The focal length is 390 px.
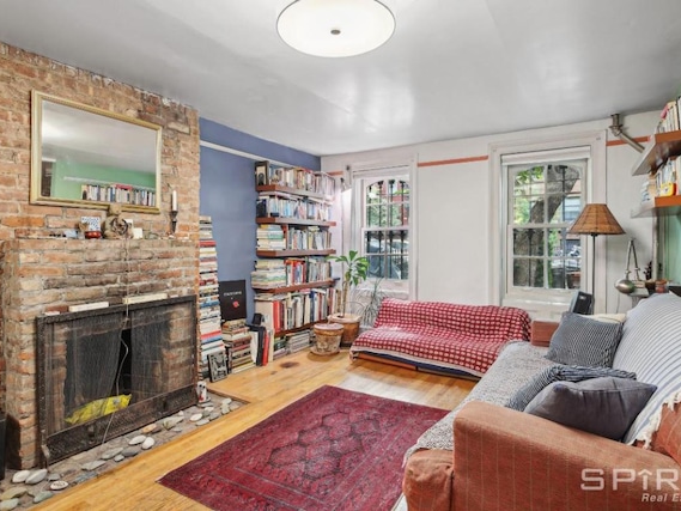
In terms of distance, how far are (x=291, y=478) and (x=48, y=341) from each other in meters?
1.60

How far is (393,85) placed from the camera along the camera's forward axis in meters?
2.90

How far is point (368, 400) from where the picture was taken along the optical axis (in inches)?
122

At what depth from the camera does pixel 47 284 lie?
2.29 m

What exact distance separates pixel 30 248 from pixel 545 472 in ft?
8.75

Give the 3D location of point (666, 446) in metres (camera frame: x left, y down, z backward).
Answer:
(-0.93, 0.55, -1.14)

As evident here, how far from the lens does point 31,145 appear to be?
7.84 ft

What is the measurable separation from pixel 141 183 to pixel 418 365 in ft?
9.54

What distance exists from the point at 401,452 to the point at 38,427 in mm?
2093

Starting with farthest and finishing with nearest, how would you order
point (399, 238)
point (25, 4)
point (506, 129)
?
point (399, 238) → point (506, 129) → point (25, 4)

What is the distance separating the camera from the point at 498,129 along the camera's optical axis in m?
4.06

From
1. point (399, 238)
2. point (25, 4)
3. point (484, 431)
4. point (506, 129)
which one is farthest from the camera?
point (399, 238)

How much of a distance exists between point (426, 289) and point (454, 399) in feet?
5.46

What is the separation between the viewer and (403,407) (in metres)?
2.98

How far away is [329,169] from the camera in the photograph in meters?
5.31

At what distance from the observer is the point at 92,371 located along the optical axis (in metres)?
2.51

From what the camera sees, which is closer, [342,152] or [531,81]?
[531,81]

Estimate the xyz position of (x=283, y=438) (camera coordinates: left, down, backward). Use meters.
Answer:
(0.36, 1.16, -2.49)

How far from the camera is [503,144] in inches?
164

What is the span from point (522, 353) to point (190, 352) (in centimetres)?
252

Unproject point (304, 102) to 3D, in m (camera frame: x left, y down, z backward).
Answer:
(0.30, -1.26, -3.25)

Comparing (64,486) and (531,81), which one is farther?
(531,81)
